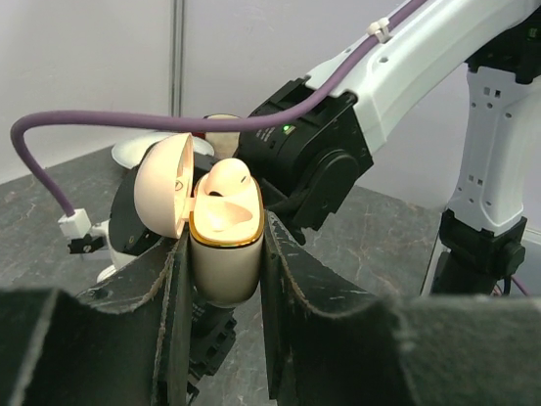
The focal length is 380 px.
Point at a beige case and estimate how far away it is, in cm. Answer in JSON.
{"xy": [224, 224], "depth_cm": 11.3}
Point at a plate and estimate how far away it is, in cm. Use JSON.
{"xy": [128, 152], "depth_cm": 80.3}
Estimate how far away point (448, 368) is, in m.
0.030
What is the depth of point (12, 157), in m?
0.744
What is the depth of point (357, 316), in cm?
4.1
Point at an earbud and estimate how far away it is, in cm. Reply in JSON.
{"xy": [229, 178], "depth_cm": 12.7}
